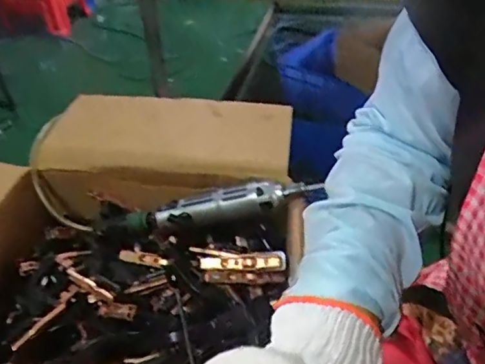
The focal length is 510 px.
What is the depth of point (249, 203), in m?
0.583
